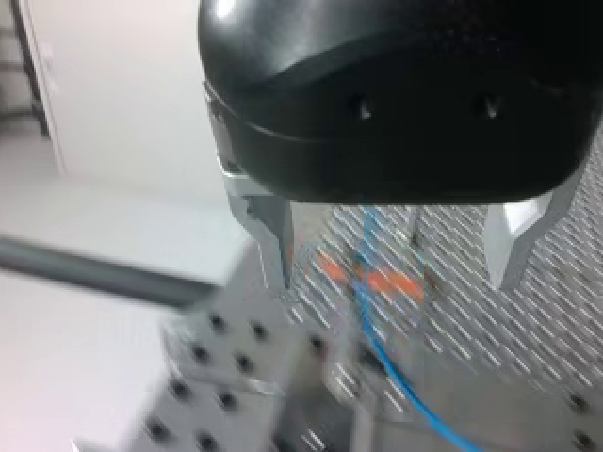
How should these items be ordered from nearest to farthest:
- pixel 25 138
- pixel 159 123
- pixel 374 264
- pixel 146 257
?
pixel 374 264 < pixel 146 257 < pixel 159 123 < pixel 25 138

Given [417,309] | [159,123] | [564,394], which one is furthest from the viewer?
[159,123]

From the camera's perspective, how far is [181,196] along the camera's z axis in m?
1.829

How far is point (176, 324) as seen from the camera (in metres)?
0.425

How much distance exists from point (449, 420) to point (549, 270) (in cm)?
19.7

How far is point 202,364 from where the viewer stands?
0.373 meters

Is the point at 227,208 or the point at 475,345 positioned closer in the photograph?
the point at 475,345

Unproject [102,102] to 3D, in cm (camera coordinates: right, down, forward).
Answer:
(-56.9, -35.4, 171.7)

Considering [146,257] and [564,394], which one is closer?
[564,394]

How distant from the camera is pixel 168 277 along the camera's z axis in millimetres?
490

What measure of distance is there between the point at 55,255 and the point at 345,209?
255 mm

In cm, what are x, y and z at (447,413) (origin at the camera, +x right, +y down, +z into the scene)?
(9.0, 11.6, 34.6)

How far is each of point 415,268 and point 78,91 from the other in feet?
4.949

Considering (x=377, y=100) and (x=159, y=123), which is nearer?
(x=377, y=100)

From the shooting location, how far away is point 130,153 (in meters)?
1.791

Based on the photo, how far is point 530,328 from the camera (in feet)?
1.354

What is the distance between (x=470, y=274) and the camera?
1.528 feet

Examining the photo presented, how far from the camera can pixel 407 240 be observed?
0.501 metres

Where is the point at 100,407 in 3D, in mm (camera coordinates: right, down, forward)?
(-410, 374, 1204)

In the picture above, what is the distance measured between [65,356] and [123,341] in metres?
0.123

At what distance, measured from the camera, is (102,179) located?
187.5cm

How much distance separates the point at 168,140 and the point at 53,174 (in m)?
0.463

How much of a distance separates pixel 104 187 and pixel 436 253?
5.184ft
